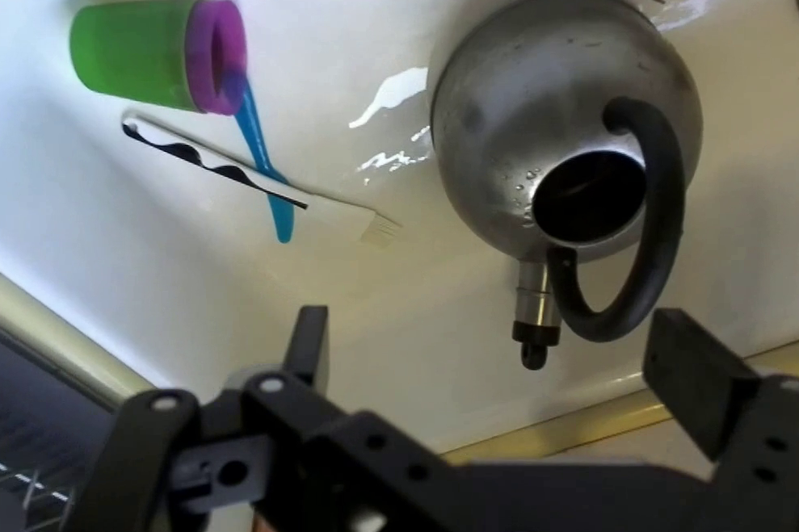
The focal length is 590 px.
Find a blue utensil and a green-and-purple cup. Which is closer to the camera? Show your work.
Blue utensil: at (258, 145), depth ≈ 49.5 cm
Green-and-purple cup: at (136, 53), depth ≈ 38.6 cm
Compare the depths: 38.6 < 49.5
Answer: green-and-purple cup
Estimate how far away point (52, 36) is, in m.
0.42
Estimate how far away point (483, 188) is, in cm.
41.3
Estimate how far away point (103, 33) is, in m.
0.39
